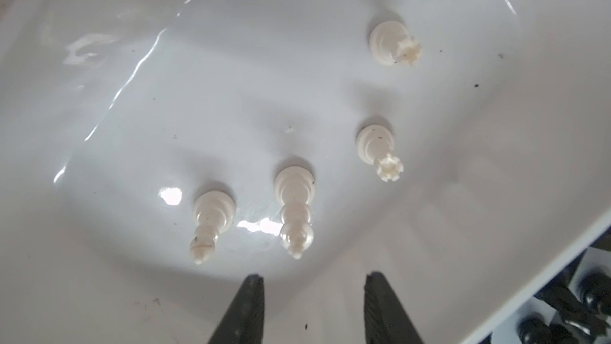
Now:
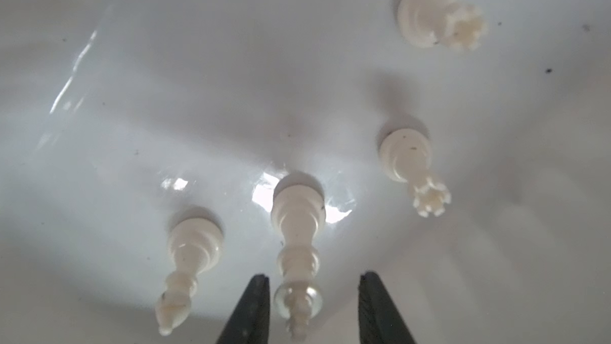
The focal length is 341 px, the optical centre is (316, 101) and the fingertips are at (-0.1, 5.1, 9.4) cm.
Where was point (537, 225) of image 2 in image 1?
[468, 192]
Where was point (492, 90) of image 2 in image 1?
[437, 97]
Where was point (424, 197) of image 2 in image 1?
[386, 168]
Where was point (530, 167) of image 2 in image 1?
[465, 153]
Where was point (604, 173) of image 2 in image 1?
[511, 154]
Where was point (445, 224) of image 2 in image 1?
[405, 197]
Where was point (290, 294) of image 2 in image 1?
[290, 229]
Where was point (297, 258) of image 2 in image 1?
[295, 211]
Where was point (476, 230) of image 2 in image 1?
[427, 200]
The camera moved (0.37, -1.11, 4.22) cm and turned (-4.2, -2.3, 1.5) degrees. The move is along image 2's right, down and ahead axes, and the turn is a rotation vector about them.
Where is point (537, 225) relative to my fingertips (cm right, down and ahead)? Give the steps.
Same point in image 1: (468, 192)
Lens distortion: small
With the camera's turn undone = (468, 192) rotated by (4.2, 2.3, -1.5) degrees = (484, 163)
Parallax in y = 163 − 225 = -62 px
Pixels from centre = 163 − 101 = 62 px
Depth = (focal length × move down − pixels from centre × move ahead) ÷ parallax = (341 × (-1.11) − 62 × 4.22) ÷ (-62) = (-378.51 − 261.64) ÷ (-62) = -640.15 ÷ (-62) = 10.3 cm
Right of the camera ≈ 6.7 cm
Down from the camera ≈ 3.5 cm
Offset = (right, down, depth) − fingertips = (6.7, 3.5, 10.3) − (-0.1, 5.1, 9.4) = (6.8, -1.6, 0.9) cm
Between the fingers? no
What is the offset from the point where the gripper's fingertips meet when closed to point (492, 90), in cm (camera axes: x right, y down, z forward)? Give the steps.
Same point in image 1: (437, 97)
Lens distortion: small
With the camera's turn undone = (437, 97) rotated by (4.2, 2.3, -1.5) degrees = (453, 68)
Parallax in x = 453 − 492 = -39 px
Pixels from centre = 453 − 316 = 137 px
Depth = (focal length × move right − pixels from centre × move ahead) ÷ parallax = (341 × 0.37 − 137 × 4.22) ÷ (-39) = (126.17 − 578.14) ÷ (-39) = -451.97 ÷ (-39) = 11.6 cm
Right of the camera = (x − centre x) × depth ÷ focal length = (492 − 316) × 11.6 ÷ 341 = 6.0 cm
Down from the camera = (y − centre y) × depth ÷ focal length = (90 − 101) × 11.6 ÷ 341 = -0.4 cm
Offset = (right, down, depth) − fingertips = (6.0, -0.4, 11.6) − (-0.1, 5.1, 9.4) = (6.1, -5.5, 2.2) cm
Between the fingers? no
